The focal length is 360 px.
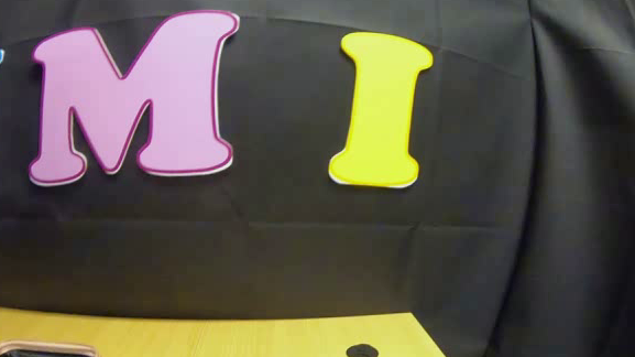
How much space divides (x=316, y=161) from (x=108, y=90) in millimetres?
362

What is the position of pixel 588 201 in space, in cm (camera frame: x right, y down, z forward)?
(54.4, 1.3, 55.8)

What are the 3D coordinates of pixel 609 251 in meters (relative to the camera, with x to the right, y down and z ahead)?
(0.573, 0.118, 0.501)

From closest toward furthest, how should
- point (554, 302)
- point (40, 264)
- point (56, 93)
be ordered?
1. point (56, 93)
2. point (40, 264)
3. point (554, 302)

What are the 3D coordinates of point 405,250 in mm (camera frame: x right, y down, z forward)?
(165, 148, 629)

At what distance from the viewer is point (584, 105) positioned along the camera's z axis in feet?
1.905

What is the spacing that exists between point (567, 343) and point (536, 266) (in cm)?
20.6

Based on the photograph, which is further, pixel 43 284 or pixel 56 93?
pixel 43 284

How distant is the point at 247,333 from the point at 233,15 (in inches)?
24.53

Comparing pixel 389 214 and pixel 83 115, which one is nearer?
pixel 83 115

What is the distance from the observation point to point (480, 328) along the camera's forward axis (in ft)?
2.201

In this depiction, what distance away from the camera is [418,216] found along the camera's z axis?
0.621m

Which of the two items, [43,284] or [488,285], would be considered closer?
[43,284]

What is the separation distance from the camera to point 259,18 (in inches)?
20.59

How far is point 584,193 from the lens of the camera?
22.29 inches

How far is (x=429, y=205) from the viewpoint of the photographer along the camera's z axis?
62.2 cm

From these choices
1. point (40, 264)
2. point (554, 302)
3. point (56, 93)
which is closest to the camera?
point (56, 93)

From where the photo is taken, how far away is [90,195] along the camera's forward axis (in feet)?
1.610

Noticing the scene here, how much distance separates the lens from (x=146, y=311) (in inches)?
22.18

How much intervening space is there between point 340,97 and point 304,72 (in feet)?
0.246

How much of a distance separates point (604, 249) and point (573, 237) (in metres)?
0.076

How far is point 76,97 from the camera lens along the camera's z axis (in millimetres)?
454

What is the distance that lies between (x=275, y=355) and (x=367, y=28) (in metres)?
0.649
